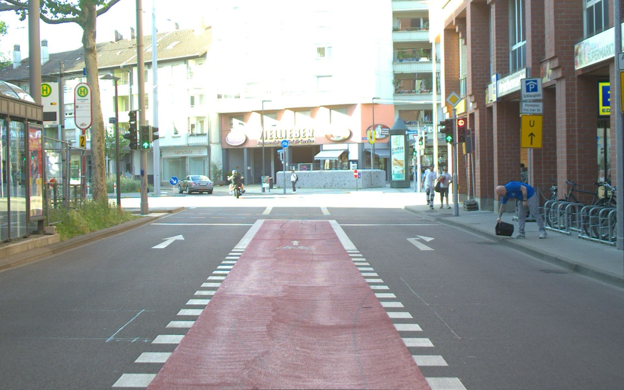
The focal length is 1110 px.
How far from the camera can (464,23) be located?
4424 centimetres

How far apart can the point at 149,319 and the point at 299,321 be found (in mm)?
1527

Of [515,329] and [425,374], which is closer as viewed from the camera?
[425,374]

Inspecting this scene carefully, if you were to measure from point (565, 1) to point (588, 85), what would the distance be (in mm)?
2102

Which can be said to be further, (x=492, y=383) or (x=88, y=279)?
(x=88, y=279)

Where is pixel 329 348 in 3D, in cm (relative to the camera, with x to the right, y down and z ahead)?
(17, 136, 966)

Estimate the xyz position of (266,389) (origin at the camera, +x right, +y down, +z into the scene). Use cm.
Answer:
(-30, 139, 788)

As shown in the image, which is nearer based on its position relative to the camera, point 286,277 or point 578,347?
point 578,347

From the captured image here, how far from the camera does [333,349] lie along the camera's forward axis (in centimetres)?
957

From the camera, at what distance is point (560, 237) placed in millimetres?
23958

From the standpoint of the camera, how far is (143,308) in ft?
40.5

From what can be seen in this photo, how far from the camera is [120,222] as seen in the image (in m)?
29.0

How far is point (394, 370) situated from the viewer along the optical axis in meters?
8.74

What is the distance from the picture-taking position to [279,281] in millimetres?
15621

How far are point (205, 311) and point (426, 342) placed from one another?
2.98 m

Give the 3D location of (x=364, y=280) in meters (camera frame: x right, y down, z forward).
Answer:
(0.79, 1.28, 16.06)

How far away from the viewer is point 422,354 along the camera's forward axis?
9571 millimetres

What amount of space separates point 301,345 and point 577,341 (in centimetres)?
258

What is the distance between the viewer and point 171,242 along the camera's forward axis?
77.4 feet

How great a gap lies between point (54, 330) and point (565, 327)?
5.09 meters

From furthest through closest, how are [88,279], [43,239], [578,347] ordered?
[43,239] > [88,279] > [578,347]

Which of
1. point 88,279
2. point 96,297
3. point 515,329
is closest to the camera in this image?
point 515,329

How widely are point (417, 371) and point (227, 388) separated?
158 centimetres
